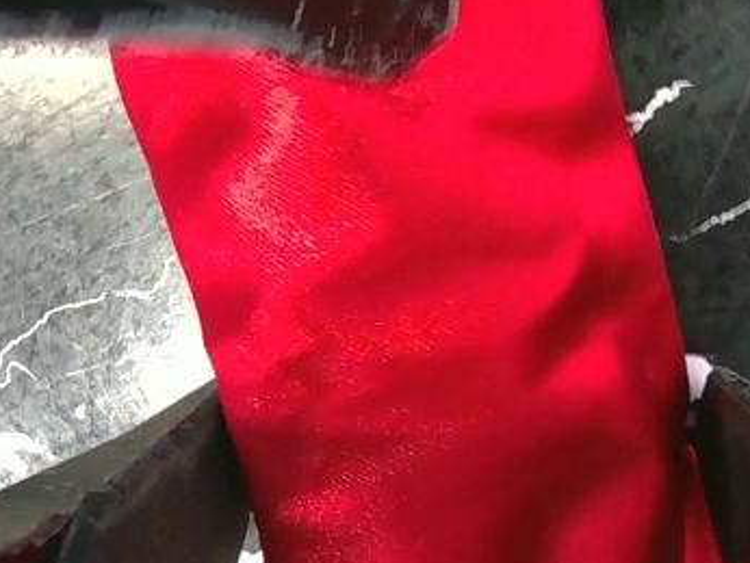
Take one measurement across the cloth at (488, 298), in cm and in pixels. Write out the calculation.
True size ~ 7.1 cm
Edges: (215, 364), (660, 257)
Apparent size = sqrt((660 - 215)**2 + (364 - 257)**2) = 458 px
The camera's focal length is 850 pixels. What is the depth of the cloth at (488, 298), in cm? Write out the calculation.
Distance from the camera = focal length * true size / apparent size = 850 * 7.1 / 458 = 13.2 cm
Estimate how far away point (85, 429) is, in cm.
15.5
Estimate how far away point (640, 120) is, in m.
0.142
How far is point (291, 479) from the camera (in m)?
0.124
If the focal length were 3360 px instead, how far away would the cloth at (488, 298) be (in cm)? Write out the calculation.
Distance from the camera = focal length * true size / apparent size = 3360 * 7.1 / 458 = 52.1 cm
